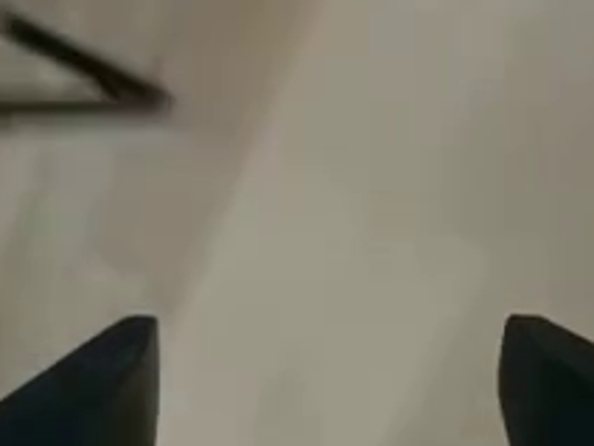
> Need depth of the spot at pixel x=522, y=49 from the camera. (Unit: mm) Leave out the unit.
322
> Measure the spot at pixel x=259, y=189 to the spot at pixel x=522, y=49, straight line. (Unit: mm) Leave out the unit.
109
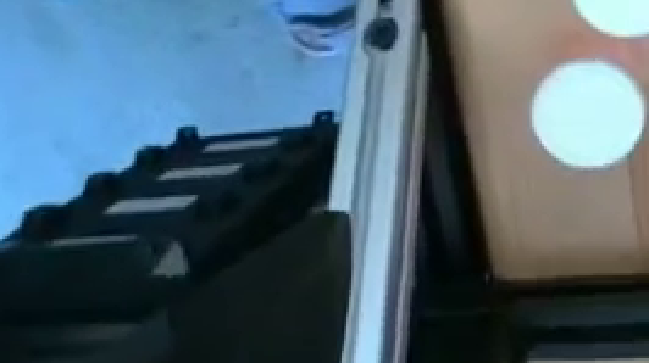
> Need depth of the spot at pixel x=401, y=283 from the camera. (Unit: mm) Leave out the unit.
221
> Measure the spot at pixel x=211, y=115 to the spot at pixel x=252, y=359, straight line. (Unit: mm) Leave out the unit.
1226
